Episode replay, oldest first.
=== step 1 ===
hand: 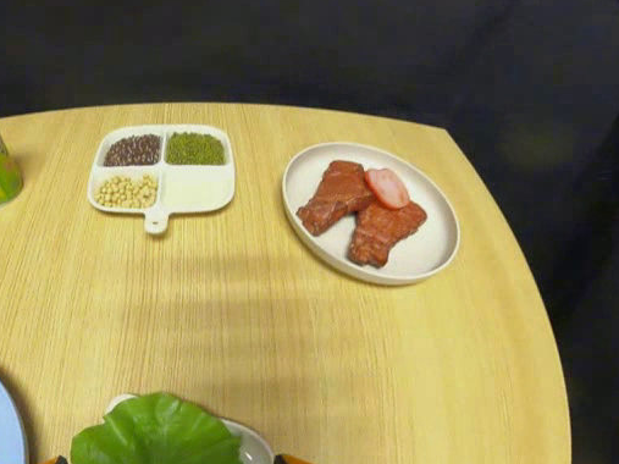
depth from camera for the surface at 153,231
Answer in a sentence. It's about 34.3cm away.
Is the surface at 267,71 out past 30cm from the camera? yes
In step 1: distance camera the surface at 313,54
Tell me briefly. Somewhere near 53.9cm.
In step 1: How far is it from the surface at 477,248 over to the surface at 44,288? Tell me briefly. About 47.9cm, straight-line.
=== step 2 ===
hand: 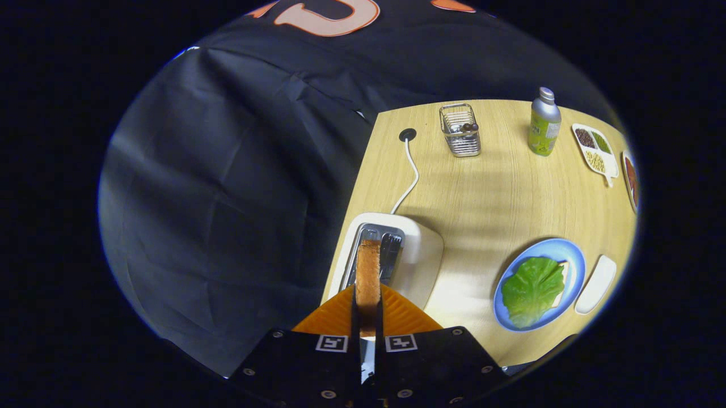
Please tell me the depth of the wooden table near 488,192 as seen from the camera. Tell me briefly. Close to 33.3cm.
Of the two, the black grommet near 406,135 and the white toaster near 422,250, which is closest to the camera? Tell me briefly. Going with the white toaster.
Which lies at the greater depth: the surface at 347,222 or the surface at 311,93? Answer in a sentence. The surface at 311,93 is further away.
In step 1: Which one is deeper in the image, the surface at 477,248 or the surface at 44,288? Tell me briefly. the surface at 477,248
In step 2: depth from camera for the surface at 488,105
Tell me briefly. About 36.6cm.
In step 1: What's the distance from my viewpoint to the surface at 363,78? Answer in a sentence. The depth is 57.8cm.
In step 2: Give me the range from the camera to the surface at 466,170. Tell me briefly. Maybe 37.6cm.
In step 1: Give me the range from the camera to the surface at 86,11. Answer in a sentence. It's about 42.9cm away.
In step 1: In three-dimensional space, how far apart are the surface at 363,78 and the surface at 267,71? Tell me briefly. About 14.3cm, straight-line.
